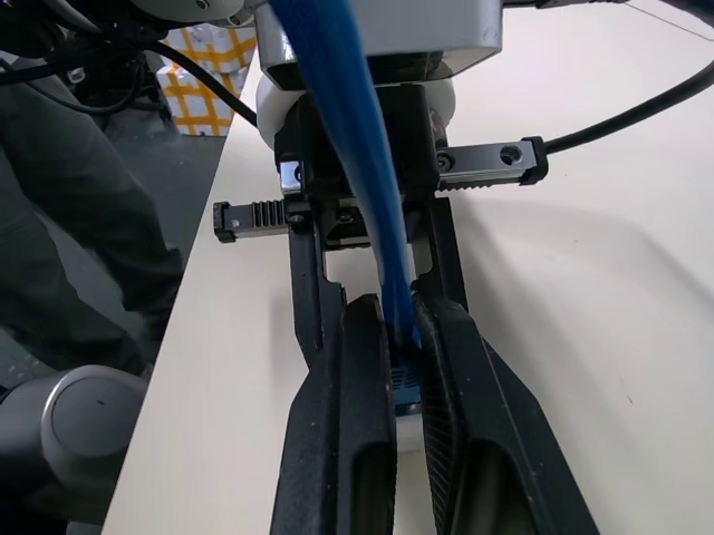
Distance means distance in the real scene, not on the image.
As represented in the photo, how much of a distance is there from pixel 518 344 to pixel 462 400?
123 mm

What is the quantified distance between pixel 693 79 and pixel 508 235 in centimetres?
9.8

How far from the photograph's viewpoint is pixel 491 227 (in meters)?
0.22

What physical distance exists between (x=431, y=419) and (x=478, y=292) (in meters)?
0.13

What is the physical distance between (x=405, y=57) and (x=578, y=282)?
0.489 ft

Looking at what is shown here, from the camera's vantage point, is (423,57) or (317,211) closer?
(423,57)

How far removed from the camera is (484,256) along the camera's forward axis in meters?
0.21

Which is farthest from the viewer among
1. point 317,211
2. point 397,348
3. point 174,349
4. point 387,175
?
point 174,349

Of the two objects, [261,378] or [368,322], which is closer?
[368,322]

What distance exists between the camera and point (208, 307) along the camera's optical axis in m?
0.19

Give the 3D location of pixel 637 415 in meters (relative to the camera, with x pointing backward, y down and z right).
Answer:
(-0.149, 0.050, 0.098)

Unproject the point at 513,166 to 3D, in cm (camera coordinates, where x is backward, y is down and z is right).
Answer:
(-12.8, -3.0, 4.8)

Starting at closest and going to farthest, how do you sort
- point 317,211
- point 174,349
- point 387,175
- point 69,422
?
point 387,175 < point 317,211 < point 174,349 < point 69,422

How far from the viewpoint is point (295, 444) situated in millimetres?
61

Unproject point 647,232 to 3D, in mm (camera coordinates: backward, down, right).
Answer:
(-207, -17, 141)

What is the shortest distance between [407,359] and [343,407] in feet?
0.09

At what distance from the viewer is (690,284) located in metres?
0.18

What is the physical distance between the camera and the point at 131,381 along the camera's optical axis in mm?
302

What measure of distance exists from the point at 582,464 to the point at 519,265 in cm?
9.0

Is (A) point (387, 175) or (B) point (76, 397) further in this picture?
(B) point (76, 397)

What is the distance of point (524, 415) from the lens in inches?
2.50

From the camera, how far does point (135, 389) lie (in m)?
0.30

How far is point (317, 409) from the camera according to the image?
6.4 cm
